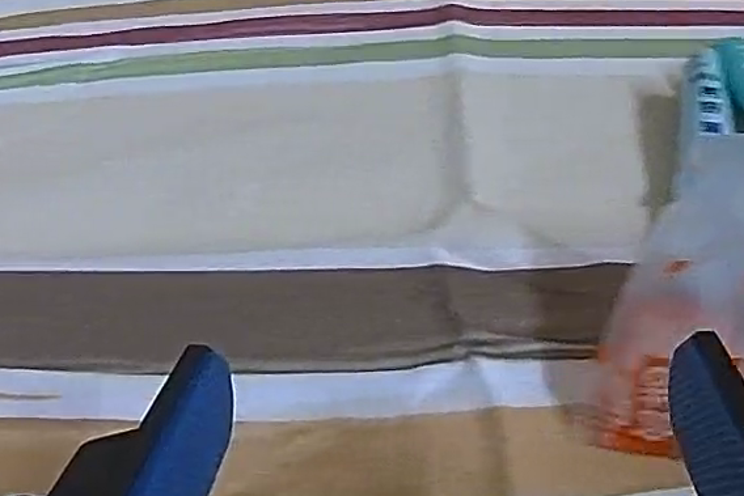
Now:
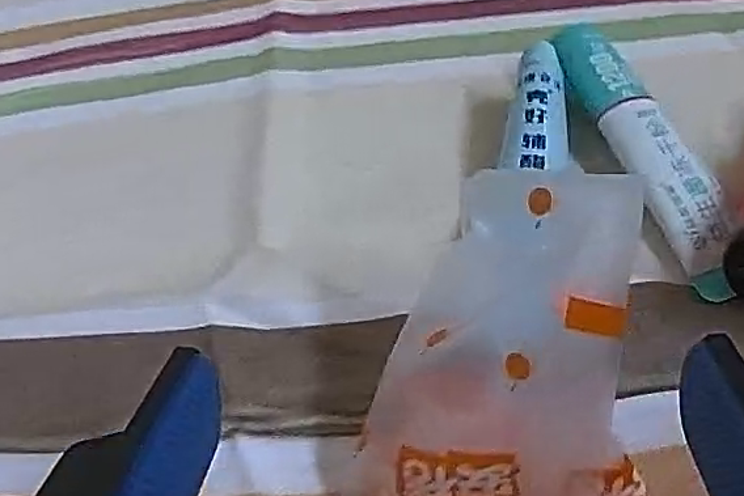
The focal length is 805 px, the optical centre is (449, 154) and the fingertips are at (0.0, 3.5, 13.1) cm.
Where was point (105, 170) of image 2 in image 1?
[305, 128]
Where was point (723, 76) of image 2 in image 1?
out of view
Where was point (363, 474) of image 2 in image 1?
[596, 387]
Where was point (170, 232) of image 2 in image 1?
[381, 184]
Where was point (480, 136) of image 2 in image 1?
[651, 124]
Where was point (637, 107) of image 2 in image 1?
out of view
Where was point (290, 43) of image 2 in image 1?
[468, 32]
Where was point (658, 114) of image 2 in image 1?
out of view
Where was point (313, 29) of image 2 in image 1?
[486, 22]
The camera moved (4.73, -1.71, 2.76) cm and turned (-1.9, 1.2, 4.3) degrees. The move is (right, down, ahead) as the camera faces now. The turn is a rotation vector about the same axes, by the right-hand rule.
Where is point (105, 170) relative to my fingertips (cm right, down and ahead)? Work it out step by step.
In image 1: (305, 128)
Lens distortion: too large to triangulate
Depth by eye ~ 21.1 cm
Right of the camera ~ -9.6 cm
Down from the camera ~ 0.5 cm
Offset = (right, down, depth) - fingertips = (-9.6, 0.5, 21.1) - (0.0, 3.5, 13.1) = (-9.6, -3.0, 8.0) cm
Between the fingers? no
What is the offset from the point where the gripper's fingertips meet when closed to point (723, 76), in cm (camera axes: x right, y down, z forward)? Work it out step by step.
In image 1: out of view, so can't triangulate
Depth by eye ~ 22.5 cm
Right of the camera ~ 8.0 cm
Down from the camera ~ -2.3 cm
Offset = (right, down, depth) - fingertips = (8.0, -2.3, 22.5) - (0.0, 3.5, 13.1) = (8.0, -5.8, 9.4) cm
Between the fingers? no
